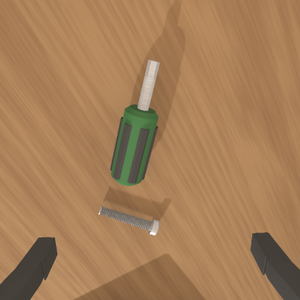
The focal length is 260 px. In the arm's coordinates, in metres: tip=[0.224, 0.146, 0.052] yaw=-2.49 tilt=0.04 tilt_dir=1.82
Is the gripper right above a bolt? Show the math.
Bolt: pixel (131, 220)
Spot straight below the gripper: (154, 162)
Error right in the picture ≈ -0.019 m
Error up in the picture ≈ -0.048 m
Picture right, in the arm's axes = (cos(yaw), sin(yaw)) = (cos(-2.49), sin(-2.49)) = (-0.795, -0.606)
Picture up, in the arm's axes = (-sin(yaw), cos(yaw)) = (0.606, -0.795)
Move = error right × picture right + error up × picture up = -0.019 × (-0.795, -0.606) + (-0.048) × (0.606, -0.795) = (-0.014, 0.050) m
Target = tip + move = (0.224, 0.146) + (-0.014, 0.050) = (0.210, 0.196) m
Length of the move = √((-0.014)² + 0.050²) = 0.052 m
Lined up (within 0.02 m)? 0.052 ≥ 0.02, so no
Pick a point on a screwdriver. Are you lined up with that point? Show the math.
Screwdriver: pixel (136, 134)
Spot straight below the gripper: (154, 162)
Error right in the picture ≈ -0.012 m
Error up in the picture ≈ 0.033 m
Picture right, in the arm's axes = (cos(yaw), sin(yaw)) = (cos(-2.49), sin(-2.49)) = (-0.795, -0.606)
Picture up, in the arm's axes = (-sin(yaw), cos(yaw)) = (0.606, -0.795)
Move = error right × picture right + error up × picture up = -0.012 × (-0.795, -0.606) + 0.033 × (0.606, -0.795) = (0.030, -0.019) m
Target = tip + move = (0.224, 0.146) + (0.030, -0.019) = (0.254, 0.127) m
Length of the move = √(0.030² + (-0.019)²) = 0.036 m
Lined up (within 0.02 m)? 0.036 ≥ 0.02, so no
